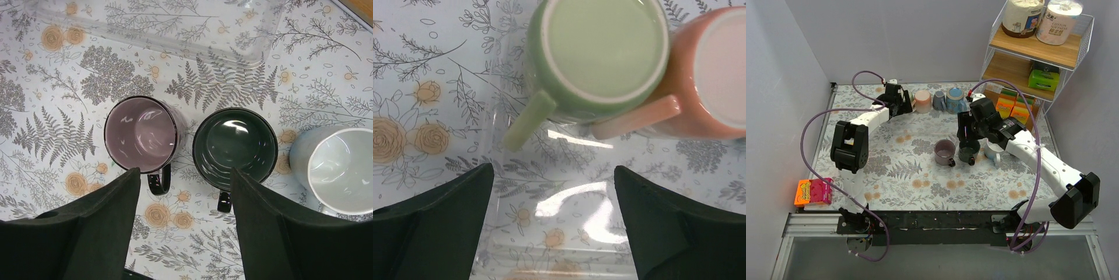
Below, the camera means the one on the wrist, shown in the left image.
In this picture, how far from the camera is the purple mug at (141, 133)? 13.5 inches
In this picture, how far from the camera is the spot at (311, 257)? 2.2 inches
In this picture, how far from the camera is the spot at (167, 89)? 13.3 inches
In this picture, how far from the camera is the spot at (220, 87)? 12.7 inches
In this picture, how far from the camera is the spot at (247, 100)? 12.6 inches
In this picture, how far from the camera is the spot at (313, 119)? 12.1 inches
